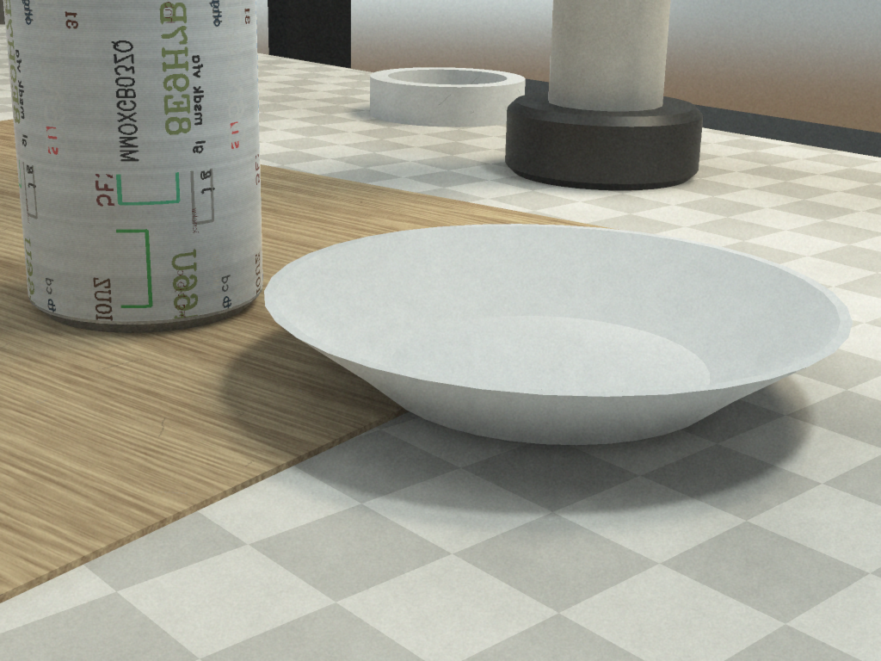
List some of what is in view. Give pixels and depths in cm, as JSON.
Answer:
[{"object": "plate", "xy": [557, 326], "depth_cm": 38.3}]

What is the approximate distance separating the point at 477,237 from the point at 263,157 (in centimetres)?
27.7

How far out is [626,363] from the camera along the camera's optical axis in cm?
35.3

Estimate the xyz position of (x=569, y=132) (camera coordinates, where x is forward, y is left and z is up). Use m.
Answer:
(0.594, -0.061, 0.093)

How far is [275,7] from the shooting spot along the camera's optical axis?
6.878 ft

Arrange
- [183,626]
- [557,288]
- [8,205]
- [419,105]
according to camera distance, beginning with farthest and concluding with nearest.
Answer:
[419,105], [8,205], [557,288], [183,626]

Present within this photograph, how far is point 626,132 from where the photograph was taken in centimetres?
58.9

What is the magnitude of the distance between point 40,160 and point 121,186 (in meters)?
0.03

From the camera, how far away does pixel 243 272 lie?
15.50 inches

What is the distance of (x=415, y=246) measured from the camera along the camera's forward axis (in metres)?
0.40

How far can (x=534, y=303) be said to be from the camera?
0.40 metres

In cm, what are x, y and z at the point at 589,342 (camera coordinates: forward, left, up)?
(37.0, -4.4, -0.3)

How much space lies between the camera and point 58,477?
0.936 feet

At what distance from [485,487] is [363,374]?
40mm

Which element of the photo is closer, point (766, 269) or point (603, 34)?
point (766, 269)

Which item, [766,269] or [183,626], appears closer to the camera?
[183,626]

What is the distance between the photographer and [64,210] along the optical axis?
0.37 meters

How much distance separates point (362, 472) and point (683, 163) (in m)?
0.36
